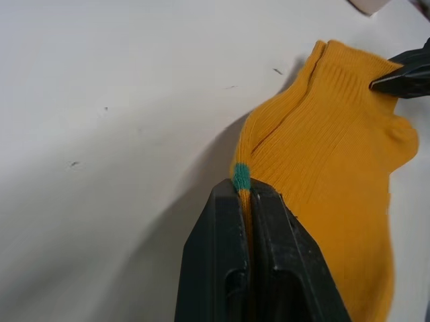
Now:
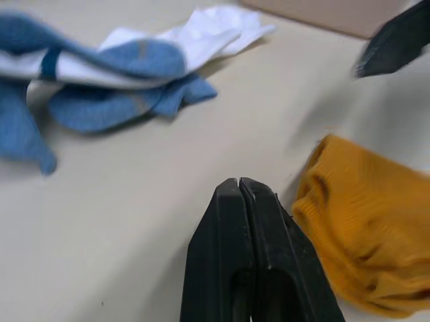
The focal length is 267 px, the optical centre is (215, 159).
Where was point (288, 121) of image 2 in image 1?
[258, 35]
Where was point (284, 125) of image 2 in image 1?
[252, 36]
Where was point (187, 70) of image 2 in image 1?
out of view
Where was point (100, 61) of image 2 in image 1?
out of view
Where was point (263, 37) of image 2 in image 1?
out of view
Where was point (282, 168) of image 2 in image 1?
[233, 70]
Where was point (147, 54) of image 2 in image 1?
out of view
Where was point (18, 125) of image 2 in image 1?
out of view
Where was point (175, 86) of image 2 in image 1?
out of view
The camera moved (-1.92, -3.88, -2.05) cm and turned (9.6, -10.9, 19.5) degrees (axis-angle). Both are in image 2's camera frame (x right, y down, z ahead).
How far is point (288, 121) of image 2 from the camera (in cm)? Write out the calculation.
Match in image 1: (258, 35)
Lens distortion: small
Without the rotation = (258, 35) rotated by (-9.6, 10.9, -19.5) degrees = (271, 67)
Parallax in y = 67 - 121 = -54 px
Pixels from centre = 67 - 159 = -92 px
Depth = (focal length * move down - pixels from centre * move ahead) / parallax = (267 * (-3.88) - (-92) * (-2.05)) / (-54) = (-1035.96 - 188.6) / (-54) = -1224.56 / (-54) = 22.7 cm
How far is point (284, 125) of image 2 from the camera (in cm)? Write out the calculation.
Match in image 1: (252, 36)
Lens distortion: small
Without the rotation = (252, 36) rotated by (-9.6, 10.9, -19.5) degrees = (265, 70)
Parallax in y = 70 - 125 = -55 px
Pixels from centre = 70 - 159 = -89 px
Depth = (focal length * move down - pixels from centre * move ahead) / parallax = (267 * (-3.88) - (-89) * (-2.05)) / (-55) = (-1035.96 - 182.45) / (-55) = -1218.41 / (-55) = 22.2 cm
